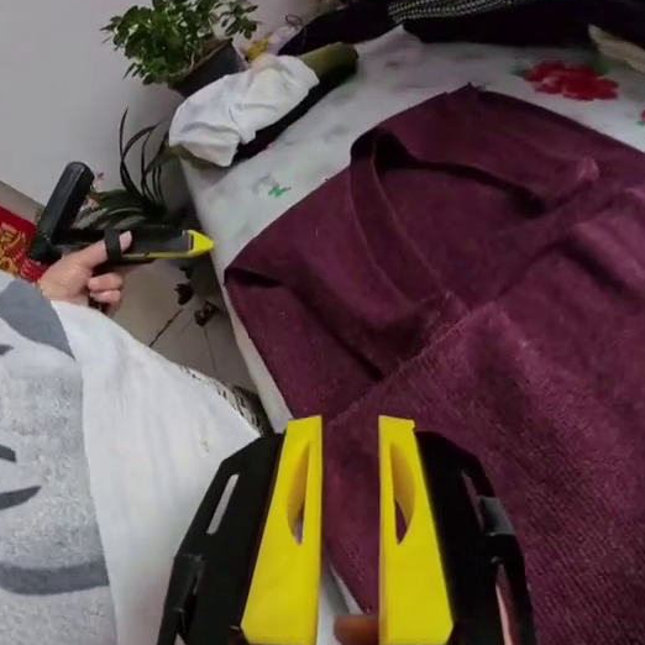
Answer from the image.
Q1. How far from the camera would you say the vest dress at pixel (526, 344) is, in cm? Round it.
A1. about 24 cm

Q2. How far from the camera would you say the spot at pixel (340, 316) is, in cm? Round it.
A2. about 33 cm

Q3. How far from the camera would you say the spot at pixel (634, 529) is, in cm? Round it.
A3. about 14 cm

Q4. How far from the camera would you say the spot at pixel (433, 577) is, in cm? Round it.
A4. about 5 cm

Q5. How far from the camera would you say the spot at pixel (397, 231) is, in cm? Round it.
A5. about 36 cm

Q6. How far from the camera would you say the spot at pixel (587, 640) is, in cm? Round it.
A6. about 11 cm

